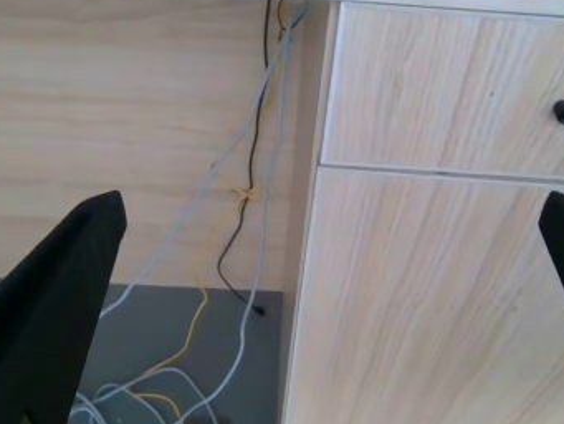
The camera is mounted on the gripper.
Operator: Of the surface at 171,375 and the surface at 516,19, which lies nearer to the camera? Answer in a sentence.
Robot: Of the surface at 516,19 and the surface at 171,375, the one nearer the lens is the surface at 516,19.
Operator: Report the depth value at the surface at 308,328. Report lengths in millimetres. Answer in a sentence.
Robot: The camera's distance to the surface at 308,328 comes out to 557 millimeters.
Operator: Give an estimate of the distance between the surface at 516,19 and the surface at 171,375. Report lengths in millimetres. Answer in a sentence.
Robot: The segment joining the surface at 516,19 and the surface at 171,375 has a length of 1079 millimeters.
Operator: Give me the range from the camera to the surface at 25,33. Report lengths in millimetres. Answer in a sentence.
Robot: The camera is separated from the surface at 25,33 by 935 millimeters.
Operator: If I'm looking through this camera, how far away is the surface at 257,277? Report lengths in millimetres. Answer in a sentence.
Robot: Looking through the camera, the surface at 257,277 is about 1326 millimeters away.
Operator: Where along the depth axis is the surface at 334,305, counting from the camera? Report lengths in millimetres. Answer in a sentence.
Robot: The distance from the camera to the surface at 334,305 is 525 millimeters.
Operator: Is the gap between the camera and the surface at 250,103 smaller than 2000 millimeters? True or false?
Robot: True
